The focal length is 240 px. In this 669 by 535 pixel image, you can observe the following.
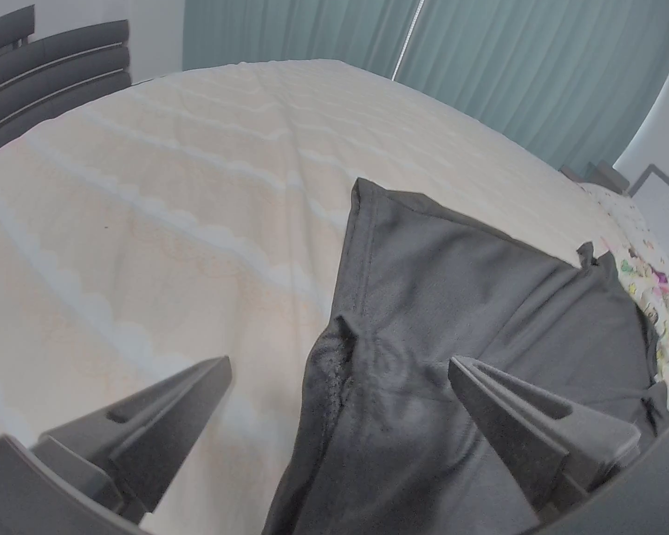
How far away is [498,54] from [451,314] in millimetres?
1629

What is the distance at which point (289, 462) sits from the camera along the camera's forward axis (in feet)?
0.28

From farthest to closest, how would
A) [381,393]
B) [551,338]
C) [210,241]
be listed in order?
[551,338] > [210,241] > [381,393]

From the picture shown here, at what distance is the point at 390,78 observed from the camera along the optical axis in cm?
115.4

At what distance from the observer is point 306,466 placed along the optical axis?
84mm

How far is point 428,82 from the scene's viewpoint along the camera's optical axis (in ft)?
3.66

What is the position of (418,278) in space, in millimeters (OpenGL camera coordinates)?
(57, -8, -159)

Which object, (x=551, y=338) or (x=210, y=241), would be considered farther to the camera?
(x=551, y=338)

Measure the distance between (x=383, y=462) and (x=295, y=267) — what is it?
11.2cm

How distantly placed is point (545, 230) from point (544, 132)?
58.63 inches

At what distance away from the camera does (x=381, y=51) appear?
104.6cm

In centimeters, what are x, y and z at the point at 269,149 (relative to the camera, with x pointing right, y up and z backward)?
(-6.6, 11.8, -22.0)

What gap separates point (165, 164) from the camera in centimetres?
16.9

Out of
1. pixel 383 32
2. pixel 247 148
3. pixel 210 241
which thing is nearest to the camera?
pixel 210 241

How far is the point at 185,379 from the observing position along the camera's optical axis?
7.1cm

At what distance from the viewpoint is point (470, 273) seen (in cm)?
17.7

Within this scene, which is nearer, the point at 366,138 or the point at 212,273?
the point at 212,273

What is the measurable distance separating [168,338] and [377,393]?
4.05 inches

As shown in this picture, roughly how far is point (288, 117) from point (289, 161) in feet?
0.38

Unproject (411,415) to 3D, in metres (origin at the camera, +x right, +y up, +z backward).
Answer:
(0.037, -0.074, -0.106)

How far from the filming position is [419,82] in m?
1.13

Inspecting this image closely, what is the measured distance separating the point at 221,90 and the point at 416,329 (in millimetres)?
432

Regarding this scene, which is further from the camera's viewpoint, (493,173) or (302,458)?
(493,173)
